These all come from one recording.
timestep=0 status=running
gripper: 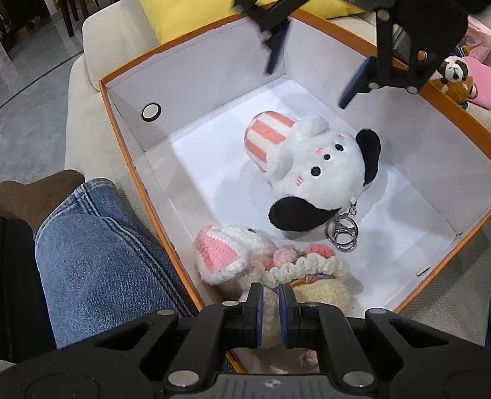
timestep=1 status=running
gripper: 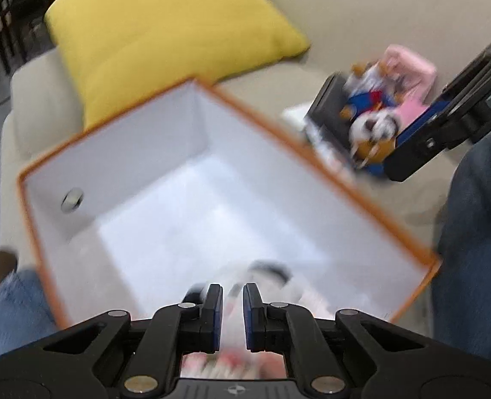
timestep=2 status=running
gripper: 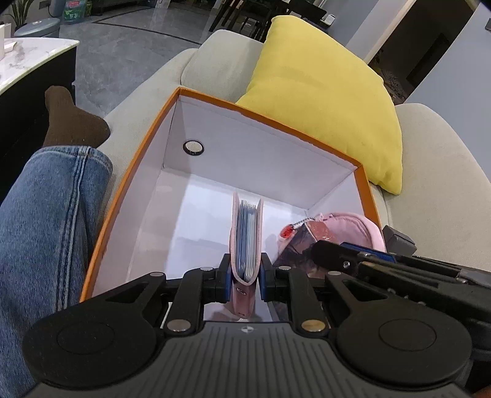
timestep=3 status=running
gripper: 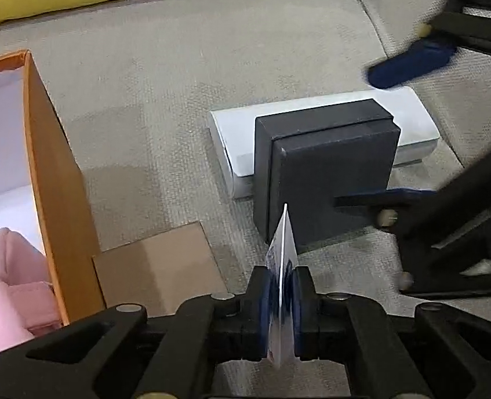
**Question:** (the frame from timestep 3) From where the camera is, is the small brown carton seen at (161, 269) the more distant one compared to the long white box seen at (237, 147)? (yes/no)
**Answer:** No.

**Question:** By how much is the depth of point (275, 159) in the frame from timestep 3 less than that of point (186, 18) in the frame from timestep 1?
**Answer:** 27.6 cm.

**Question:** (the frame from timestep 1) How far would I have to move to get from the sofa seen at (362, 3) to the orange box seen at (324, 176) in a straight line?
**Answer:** 39.3 cm.

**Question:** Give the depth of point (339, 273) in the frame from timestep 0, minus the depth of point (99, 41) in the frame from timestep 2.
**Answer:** -98.1 cm.

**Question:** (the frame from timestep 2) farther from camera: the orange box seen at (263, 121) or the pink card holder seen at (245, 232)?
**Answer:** The orange box.

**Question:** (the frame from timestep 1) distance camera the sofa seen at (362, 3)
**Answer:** 43.1 cm.

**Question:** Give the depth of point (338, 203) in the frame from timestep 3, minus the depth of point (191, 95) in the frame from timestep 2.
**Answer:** 3.7 cm.

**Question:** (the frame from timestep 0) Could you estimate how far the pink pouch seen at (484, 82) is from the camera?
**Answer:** 31.3 cm.

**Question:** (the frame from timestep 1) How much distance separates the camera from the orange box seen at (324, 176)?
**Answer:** 23.8 cm.

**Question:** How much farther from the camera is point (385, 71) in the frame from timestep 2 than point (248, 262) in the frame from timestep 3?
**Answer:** 191.0 cm.

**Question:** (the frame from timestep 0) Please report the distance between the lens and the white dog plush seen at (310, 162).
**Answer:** 22.8 cm.

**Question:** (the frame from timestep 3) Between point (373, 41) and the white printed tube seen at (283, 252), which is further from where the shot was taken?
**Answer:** Point (373, 41).

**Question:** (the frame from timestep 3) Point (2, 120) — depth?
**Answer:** 19.3 cm.

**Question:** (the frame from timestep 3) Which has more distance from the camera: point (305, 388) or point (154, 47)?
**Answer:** Point (154, 47).

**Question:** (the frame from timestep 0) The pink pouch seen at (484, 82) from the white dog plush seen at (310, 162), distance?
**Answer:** 35.3 cm.

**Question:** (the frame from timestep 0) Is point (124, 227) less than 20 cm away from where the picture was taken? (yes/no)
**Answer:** No.

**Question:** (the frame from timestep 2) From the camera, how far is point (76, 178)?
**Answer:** 18.8 cm.

